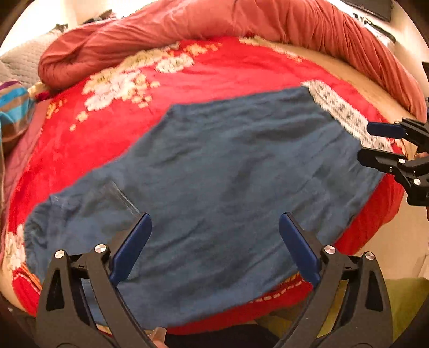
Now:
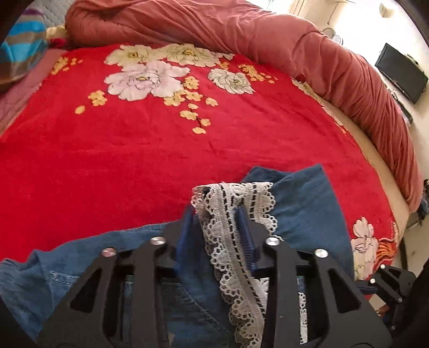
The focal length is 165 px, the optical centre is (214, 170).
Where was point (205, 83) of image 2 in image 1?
[152, 74]
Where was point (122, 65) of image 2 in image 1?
[94, 90]
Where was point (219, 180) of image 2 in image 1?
[155, 126]
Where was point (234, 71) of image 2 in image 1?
[178, 55]
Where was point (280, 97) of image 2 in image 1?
[223, 57]
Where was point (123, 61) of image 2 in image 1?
[95, 87]
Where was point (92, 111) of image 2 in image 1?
[80, 125]
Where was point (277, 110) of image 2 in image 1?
[217, 67]
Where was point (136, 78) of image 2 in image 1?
[104, 93]
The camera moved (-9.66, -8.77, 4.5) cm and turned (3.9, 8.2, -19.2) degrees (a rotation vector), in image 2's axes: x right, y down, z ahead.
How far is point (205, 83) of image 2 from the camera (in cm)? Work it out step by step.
In image 1: (152, 74)
Lens distortion: too large to triangulate
Estimated depth ~ 27.9 cm
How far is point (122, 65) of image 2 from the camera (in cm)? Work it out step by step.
In image 1: (94, 90)
Lens distortion: too large to triangulate
Estimated depth ~ 26.5 cm
